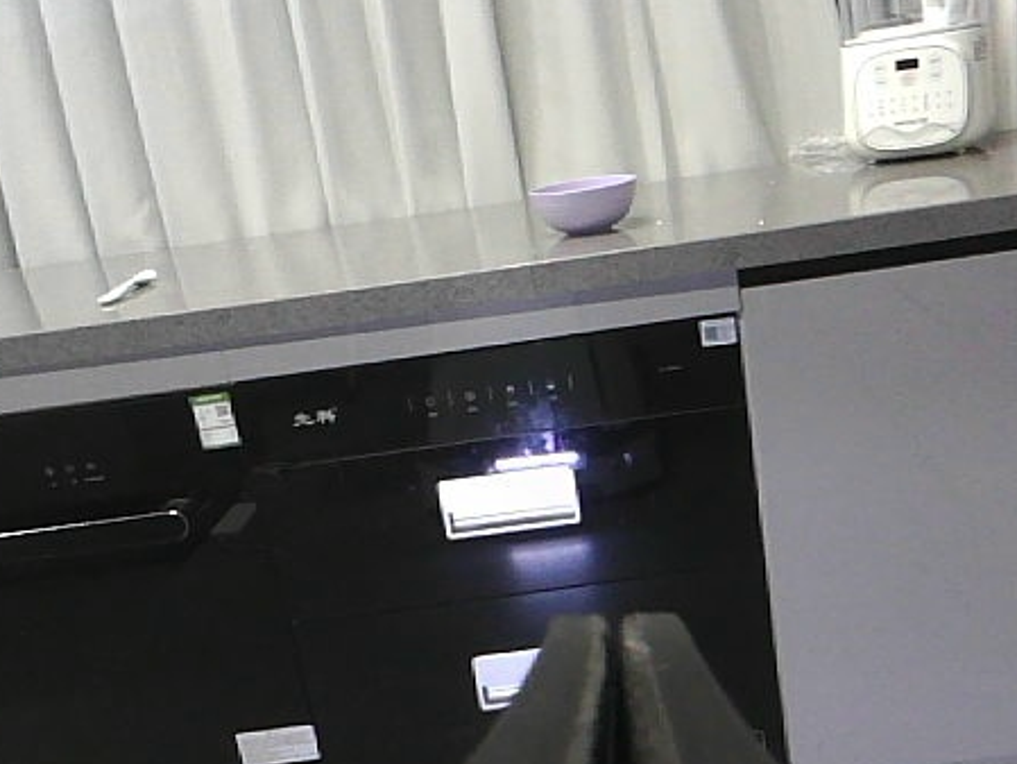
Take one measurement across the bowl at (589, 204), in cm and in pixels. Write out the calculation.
Real size ≈ 11.0 cm
Edges: (539, 212), (631, 199)
Size in the image = √((631 − 539)² + (212 − 199)²) = 93 px
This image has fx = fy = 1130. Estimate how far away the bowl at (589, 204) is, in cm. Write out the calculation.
Distance = focal length × real size / size in the image = 1130 × 11.0 / 93 = 133.7 cm
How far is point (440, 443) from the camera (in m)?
1.308
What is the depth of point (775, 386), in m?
1.282
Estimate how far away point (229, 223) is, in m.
1.868
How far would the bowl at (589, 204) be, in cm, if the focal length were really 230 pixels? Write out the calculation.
Distance = focal length × real size / size in the image = 230 × 11.0 / 93 = 27.2 cm
